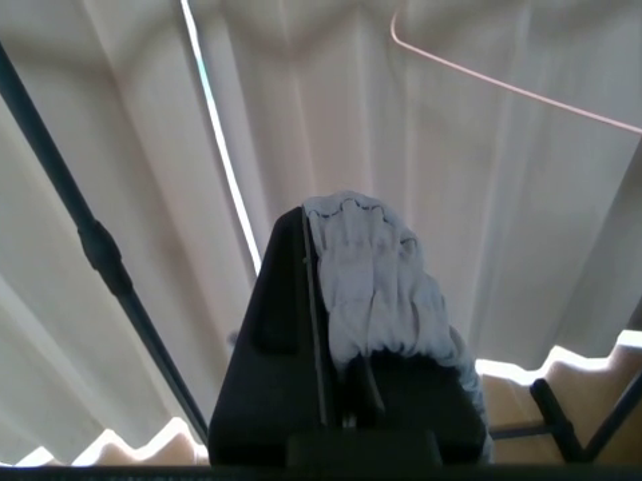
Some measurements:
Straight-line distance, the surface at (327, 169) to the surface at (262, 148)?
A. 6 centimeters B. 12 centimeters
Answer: B.
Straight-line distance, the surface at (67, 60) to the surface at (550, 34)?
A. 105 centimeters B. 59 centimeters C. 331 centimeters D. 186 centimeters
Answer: B.
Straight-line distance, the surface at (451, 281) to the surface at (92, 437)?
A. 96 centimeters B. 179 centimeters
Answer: A.
